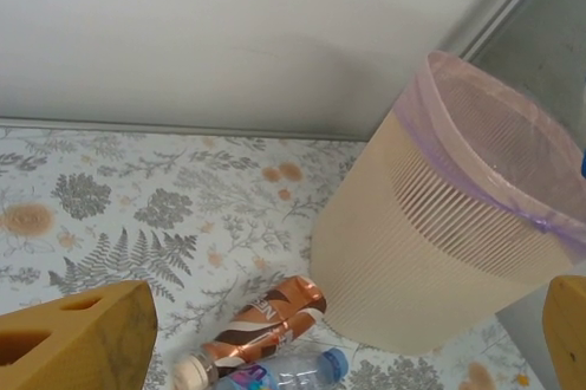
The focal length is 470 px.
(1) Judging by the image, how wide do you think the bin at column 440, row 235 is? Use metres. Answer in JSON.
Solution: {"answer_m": 0.249}
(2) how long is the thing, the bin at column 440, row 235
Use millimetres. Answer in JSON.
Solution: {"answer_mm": 376}
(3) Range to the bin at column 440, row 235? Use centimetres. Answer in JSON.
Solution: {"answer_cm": 44.4}
